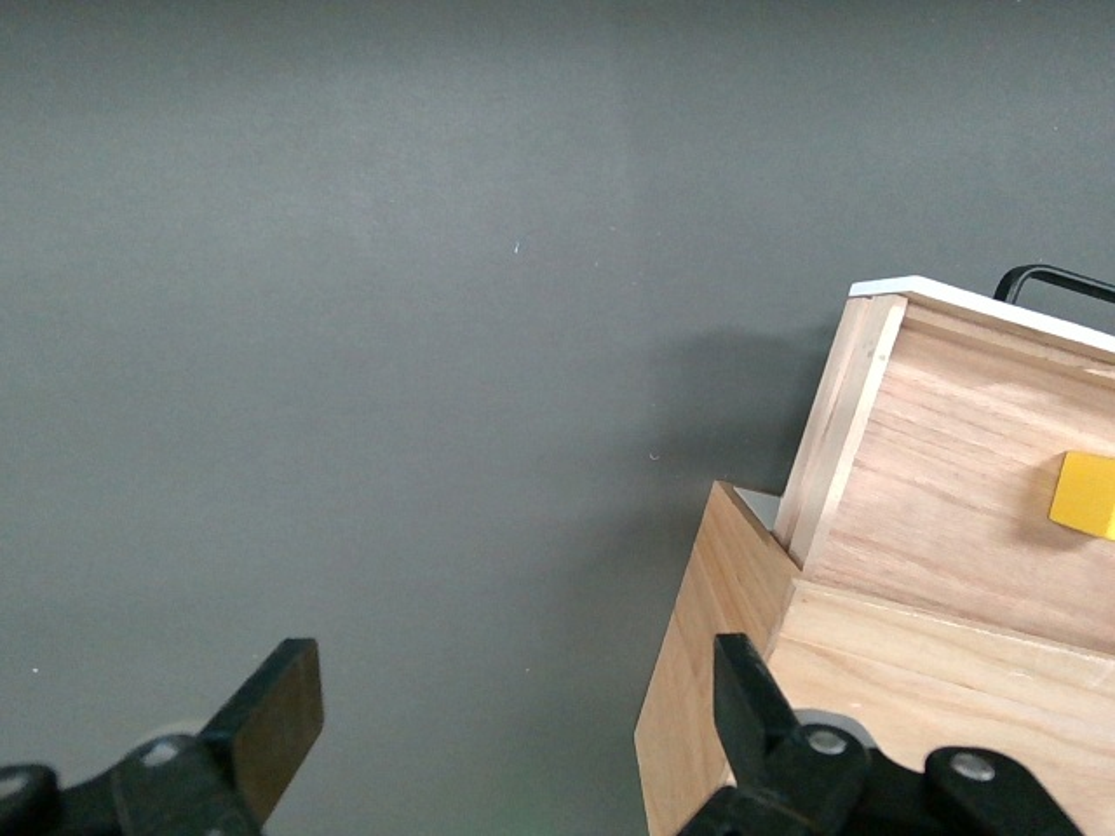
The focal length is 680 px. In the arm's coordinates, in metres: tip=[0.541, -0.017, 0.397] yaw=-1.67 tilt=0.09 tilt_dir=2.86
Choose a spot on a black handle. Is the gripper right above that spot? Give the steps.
Black handle: pixel (1047, 274)
Going straight down, the gripper lands at: (558, 412)
Gap right in the picture ~ 0.297 m
Gap up in the picture ~ 0.102 m
Picture right, in the arm's axes = (cos(yaw), sin(yaw)) = (cos(-1.67), sin(-1.67)) = (-0.099, -0.995)
Picture up, in the arm's axes = (-sin(yaw), cos(yaw)) = (0.995, -0.099)
Move = gap right * picture right + gap up * picture up = 0.297 * (-0.099, -0.995) + 0.102 * (0.995, -0.099) = (0.072, -0.306) m
Goal = tip + move = (0.541, -0.017) + (0.072, -0.306) = (0.613, -0.323) m
Distance to move = sqrt(0.072**2 + (-0.306)**2) = 0.314 m
Lined up (within 0.02 m)? 0.314 >= 0.02, so no
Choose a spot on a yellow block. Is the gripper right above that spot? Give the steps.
Yellow block: pixel (1086, 486)
Going straight down, the gripper lands at: (558, 412)
Gap right in the picture ~ 0.336 m
Gap up in the picture ~ -0.030 m
Picture right, in the arm's axes = (cos(yaw), sin(yaw)) = (cos(-1.67), sin(-1.67)) = (-0.099, -0.995)
Picture up, in the arm's axes = (-sin(yaw), cos(yaw)) = (0.995, -0.099)
Move = gap right * picture right + gap up * picture up = 0.336 * (-0.099, -0.995) + (-0.030) * (0.995, -0.099) = (-0.063, -0.331) m
Goal = tip + move = (0.541, -0.017) + (-0.063, -0.331) = (0.478, -0.348) m
Distance to move = sqrt((-0.063)**2 + (-0.331)**2) = 0.337 m
Lined up (within 0.02 m)? 0.337 >= 0.02, so no
